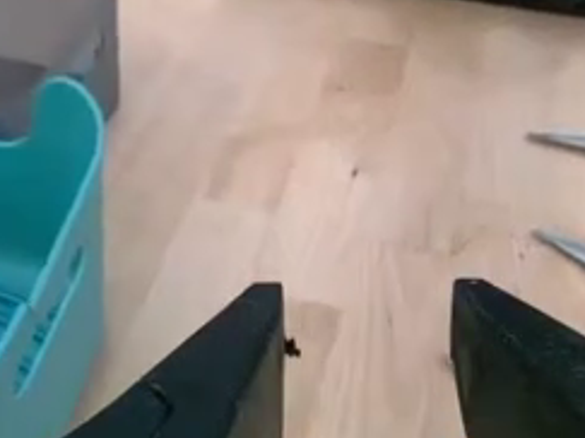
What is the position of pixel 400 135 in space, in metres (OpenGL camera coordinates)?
(0.064, 0.049, -0.461)

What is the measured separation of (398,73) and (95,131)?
25.9 centimetres

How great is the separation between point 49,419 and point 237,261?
129 mm

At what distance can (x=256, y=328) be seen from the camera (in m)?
0.09

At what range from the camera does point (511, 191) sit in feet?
1.42

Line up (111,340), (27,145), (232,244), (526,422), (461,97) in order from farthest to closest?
(461,97) > (232,244) > (111,340) > (27,145) > (526,422)

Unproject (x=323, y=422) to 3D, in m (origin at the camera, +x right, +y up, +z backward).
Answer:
(0.013, -0.087, -0.343)

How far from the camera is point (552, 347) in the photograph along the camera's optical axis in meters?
0.08

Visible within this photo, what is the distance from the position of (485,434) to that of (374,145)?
0.37 m

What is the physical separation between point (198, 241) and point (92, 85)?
11.2 cm

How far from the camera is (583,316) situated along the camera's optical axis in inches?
14.91

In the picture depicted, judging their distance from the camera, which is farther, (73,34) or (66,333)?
(73,34)

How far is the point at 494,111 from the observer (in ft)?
1.56

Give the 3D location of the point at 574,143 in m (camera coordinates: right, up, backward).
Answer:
(0.164, 0.044, -0.453)

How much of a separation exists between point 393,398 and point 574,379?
283 millimetres

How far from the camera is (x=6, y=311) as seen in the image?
37.5 cm

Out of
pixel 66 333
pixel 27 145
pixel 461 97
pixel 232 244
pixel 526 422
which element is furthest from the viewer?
pixel 461 97

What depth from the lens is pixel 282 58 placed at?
506mm

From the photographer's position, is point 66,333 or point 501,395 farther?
point 66,333

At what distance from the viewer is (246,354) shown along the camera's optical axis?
0.269 feet

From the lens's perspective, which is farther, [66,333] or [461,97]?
[461,97]

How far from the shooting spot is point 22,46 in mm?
427

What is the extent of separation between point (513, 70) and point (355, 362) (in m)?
0.24
